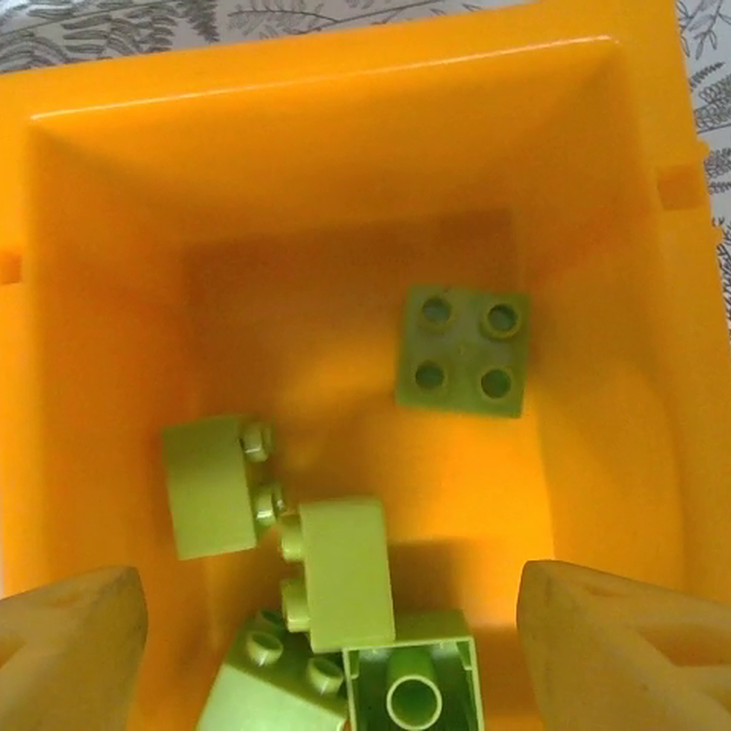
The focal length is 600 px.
<question>The small light green lego located at column 466, row 335 — how wide is it in reality (inches)? Just the number.</question>
<answer>1.2</answer>
<question>How far are the green brick located at column 223, row 498 and the small light green lego located at column 466, row 335 from each other (inches)? Just the number.</question>
<answer>2.8</answer>
<question>Estimate how far from the lens the green brick located at column 223, row 498 is. (Unit: inches) Just the number.</question>
<answer>5.5</answer>
